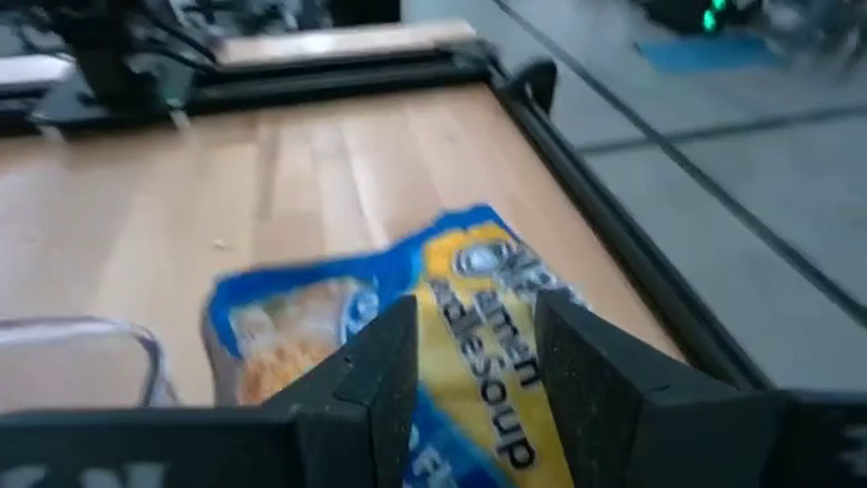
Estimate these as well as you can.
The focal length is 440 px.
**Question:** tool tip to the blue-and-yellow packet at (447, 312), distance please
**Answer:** 32 millimeters

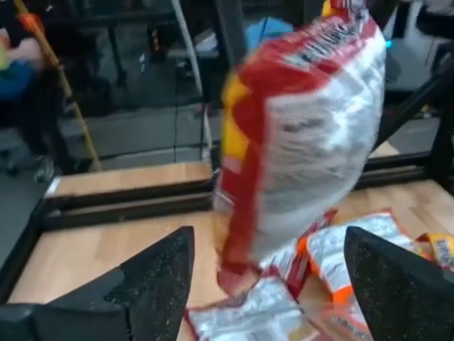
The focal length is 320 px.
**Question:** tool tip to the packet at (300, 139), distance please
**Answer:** 39 millimeters

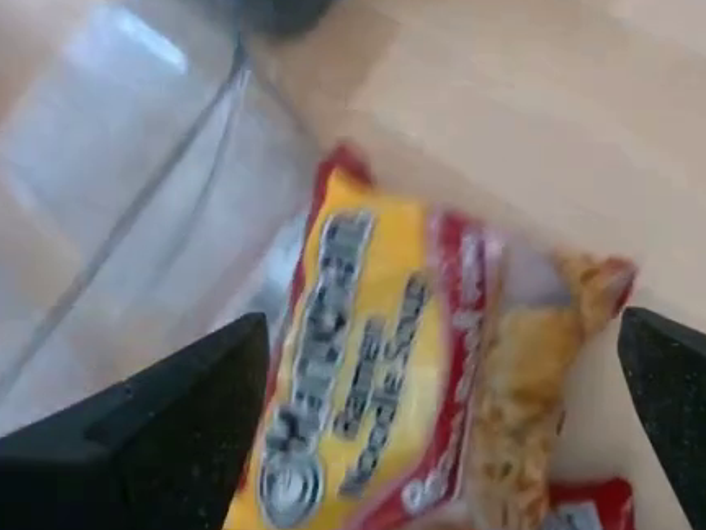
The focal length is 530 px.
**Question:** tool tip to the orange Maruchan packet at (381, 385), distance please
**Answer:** 55 millimeters

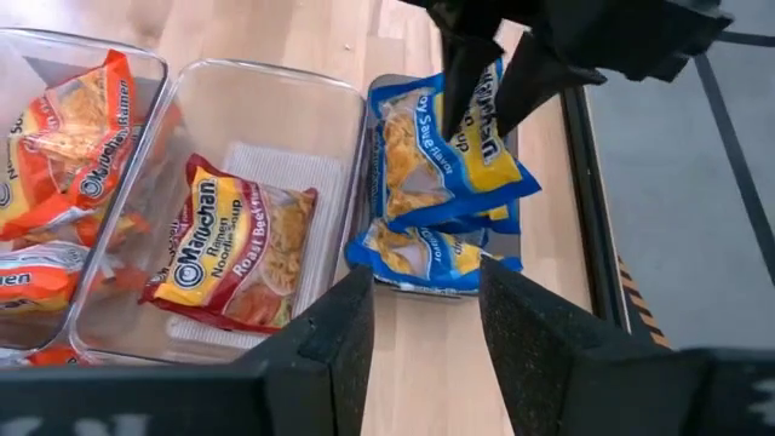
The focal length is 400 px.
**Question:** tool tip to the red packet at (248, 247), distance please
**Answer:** 245 millimeters

